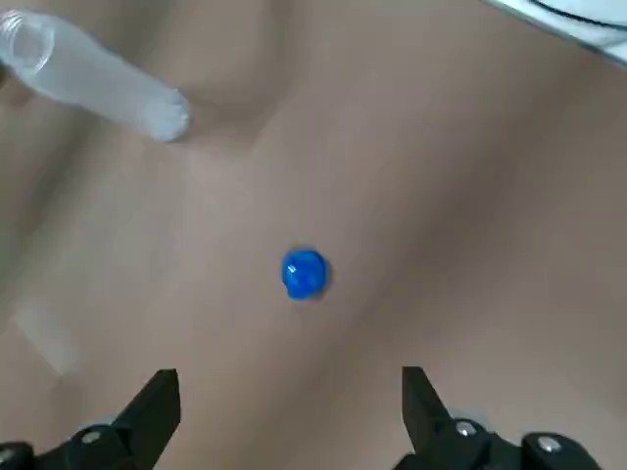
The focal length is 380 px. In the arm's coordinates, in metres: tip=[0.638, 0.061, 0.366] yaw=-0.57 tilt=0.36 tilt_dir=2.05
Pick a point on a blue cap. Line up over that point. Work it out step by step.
Blue cap: pixel (305, 272)
Spot straight below the gripper: (394, 292)
Error right in the image ≈ -0.110 m
Error up in the image ≈ 0.027 m
Image right, in the arm's axes = (cos(yaw), sin(yaw)) = (cos(-0.57), sin(-0.57)) = (0.842, -0.540)
Image up, in the arm's axes = (-sin(yaw), cos(yaw)) = (0.540, 0.842)
Move = error right * image right + error up * image up = -0.110 * (0.842, -0.540) + 0.027 * (0.540, 0.842) = (-0.078, 0.082) m
Target = tip + move = (0.638, 0.061) + (-0.078, 0.082) = (0.560, 0.143) m
Length of the move = sqrt((-0.078)^2 + 0.082^2) = 0.113 m
Lined up before moving (within 0.02 m)? 0.113 >= 0.02, so no
